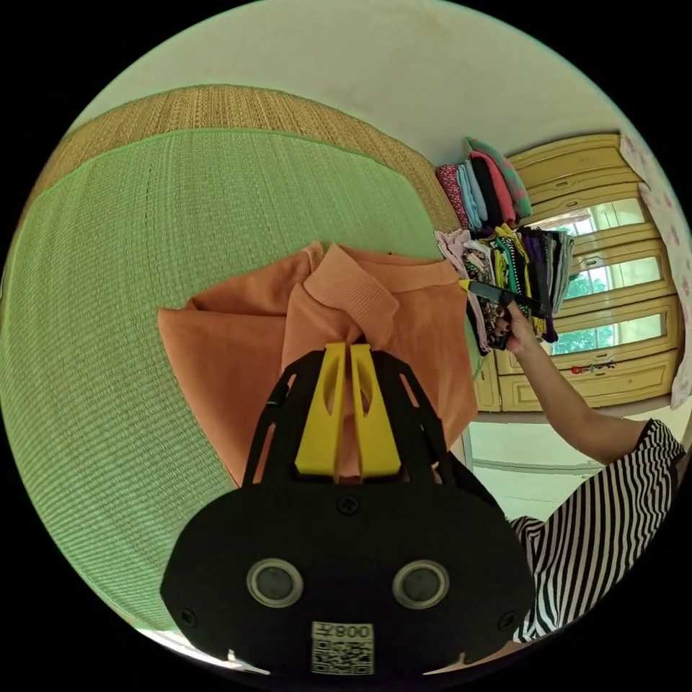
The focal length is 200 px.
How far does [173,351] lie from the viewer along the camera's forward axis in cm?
14.6

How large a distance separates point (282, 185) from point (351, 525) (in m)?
0.414

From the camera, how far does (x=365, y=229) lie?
0.373 meters

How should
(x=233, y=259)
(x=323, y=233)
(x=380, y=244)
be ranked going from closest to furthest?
(x=233, y=259)
(x=323, y=233)
(x=380, y=244)

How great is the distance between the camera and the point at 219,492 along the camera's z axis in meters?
0.171

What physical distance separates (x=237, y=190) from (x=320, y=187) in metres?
0.168

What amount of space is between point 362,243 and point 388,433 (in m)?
0.380

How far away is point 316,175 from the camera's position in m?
0.310

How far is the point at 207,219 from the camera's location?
19.2 centimetres

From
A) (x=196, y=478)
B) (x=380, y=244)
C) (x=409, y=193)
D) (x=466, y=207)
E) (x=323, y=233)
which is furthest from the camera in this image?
(x=466, y=207)

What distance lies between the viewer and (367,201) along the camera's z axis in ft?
1.286

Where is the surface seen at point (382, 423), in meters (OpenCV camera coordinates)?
(0.013, 0.028, 0.077)

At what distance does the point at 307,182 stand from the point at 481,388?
1.926 metres

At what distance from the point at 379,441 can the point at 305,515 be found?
3.7 centimetres

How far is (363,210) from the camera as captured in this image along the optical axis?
0.379 meters

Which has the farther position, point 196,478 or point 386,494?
point 196,478

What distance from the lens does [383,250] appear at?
1.313ft

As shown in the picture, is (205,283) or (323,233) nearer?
(205,283)

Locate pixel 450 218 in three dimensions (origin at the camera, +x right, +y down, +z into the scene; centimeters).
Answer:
(46.4, -62.0, 74.7)

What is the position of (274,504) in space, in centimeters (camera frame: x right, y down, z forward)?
(-2.2, 4.4, 4.6)

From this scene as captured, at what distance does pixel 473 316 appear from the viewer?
2.105 feet

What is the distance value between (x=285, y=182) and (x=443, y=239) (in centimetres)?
55.2
